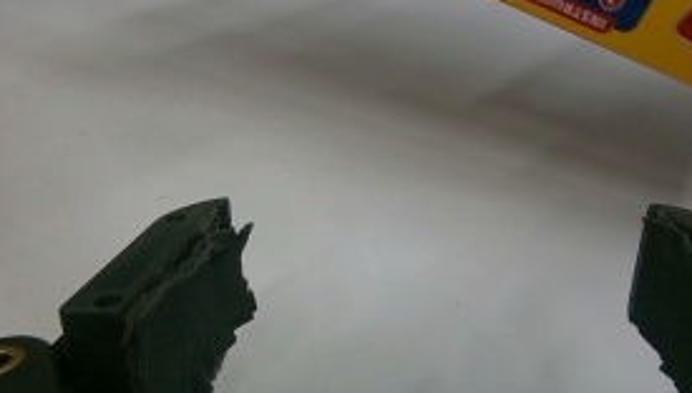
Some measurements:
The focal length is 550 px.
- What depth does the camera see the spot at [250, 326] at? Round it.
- Approx. 0.17 m
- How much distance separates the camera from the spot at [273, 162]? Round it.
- Approx. 0.21 m
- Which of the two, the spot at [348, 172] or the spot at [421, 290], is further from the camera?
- The spot at [348, 172]
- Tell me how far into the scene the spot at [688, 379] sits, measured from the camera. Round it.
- Approx. 0.08 m
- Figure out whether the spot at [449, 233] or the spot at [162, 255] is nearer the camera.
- The spot at [162, 255]
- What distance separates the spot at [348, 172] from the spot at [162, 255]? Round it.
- Approx. 0.13 m
